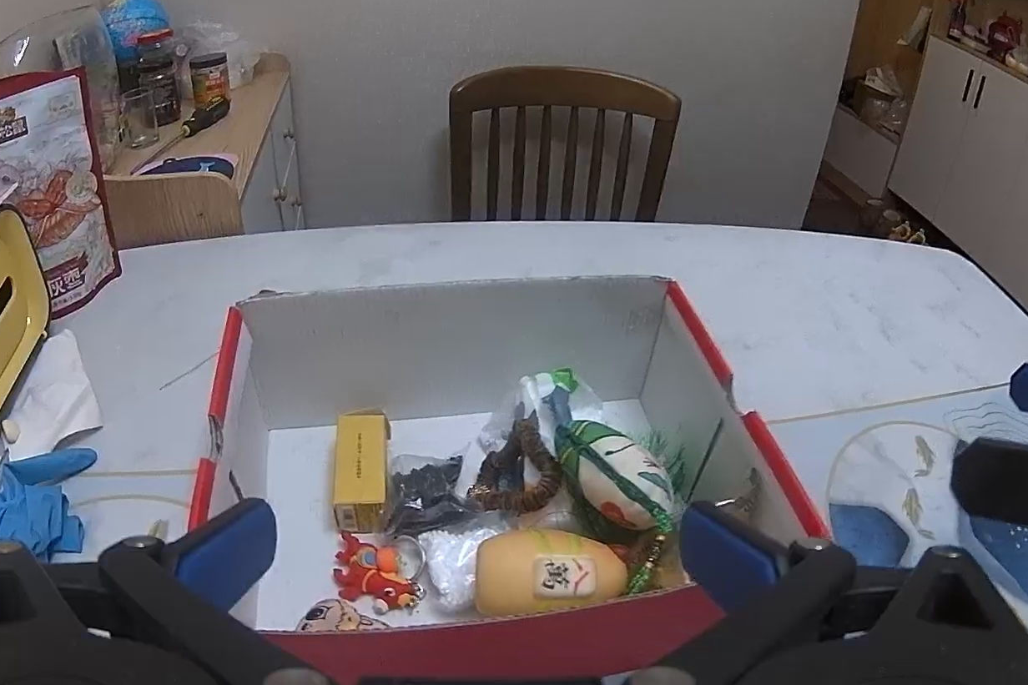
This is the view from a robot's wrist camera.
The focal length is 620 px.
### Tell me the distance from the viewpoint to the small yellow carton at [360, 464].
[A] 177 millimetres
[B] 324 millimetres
[B]

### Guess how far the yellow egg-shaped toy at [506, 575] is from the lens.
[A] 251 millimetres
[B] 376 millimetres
[A]

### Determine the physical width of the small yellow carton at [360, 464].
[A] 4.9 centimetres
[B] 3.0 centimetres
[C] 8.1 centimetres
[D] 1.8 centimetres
[B]

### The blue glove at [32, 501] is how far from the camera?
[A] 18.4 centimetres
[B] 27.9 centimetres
[B]

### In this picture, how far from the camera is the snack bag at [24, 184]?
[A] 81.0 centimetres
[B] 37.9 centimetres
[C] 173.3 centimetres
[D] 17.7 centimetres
[B]

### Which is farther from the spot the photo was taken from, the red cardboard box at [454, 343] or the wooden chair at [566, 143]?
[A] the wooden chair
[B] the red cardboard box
[A]

